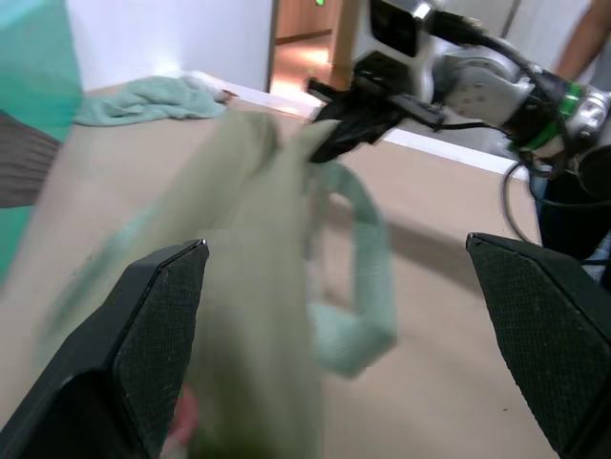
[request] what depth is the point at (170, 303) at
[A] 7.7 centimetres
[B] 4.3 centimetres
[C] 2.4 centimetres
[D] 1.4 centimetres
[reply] A
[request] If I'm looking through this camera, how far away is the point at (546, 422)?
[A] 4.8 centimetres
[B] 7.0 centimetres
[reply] B
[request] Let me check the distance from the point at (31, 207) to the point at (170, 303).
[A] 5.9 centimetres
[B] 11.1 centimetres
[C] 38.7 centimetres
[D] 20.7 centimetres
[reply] C
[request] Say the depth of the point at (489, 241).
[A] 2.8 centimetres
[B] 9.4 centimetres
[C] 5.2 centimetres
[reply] B
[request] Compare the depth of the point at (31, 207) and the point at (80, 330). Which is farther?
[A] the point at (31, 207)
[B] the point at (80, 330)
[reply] A
